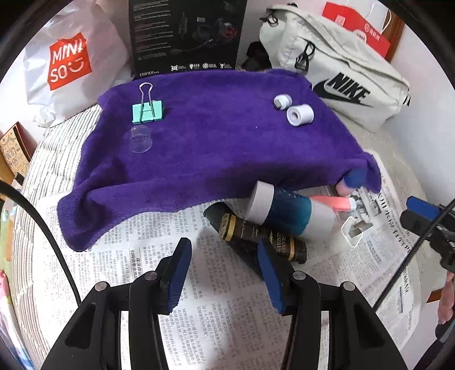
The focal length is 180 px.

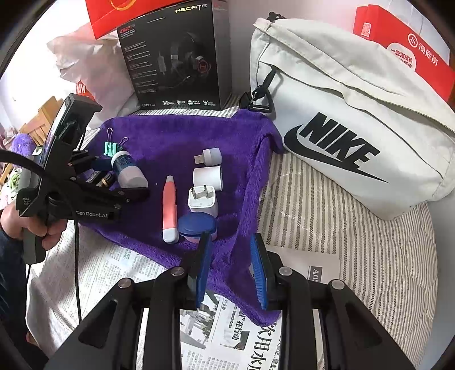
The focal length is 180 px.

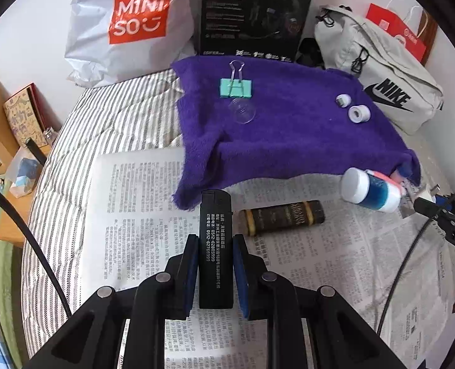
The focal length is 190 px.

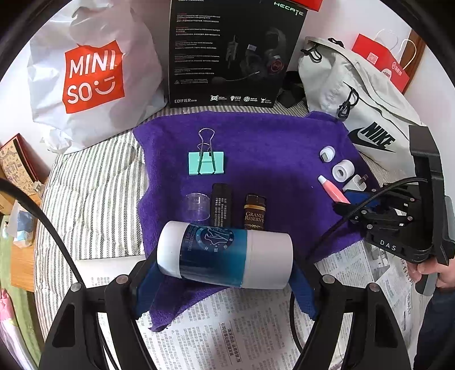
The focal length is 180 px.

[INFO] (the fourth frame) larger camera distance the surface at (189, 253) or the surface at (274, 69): The surface at (274, 69)
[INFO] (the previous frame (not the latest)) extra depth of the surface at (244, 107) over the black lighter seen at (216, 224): 4.0 inches
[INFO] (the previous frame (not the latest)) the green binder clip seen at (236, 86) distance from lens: 9.4 inches
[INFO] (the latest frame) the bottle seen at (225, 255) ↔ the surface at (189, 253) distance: 0.7 inches
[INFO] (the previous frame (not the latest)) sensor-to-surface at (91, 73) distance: 9.0 inches
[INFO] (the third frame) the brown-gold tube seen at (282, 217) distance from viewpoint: 6.1 inches
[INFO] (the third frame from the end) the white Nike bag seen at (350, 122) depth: 5.6 inches
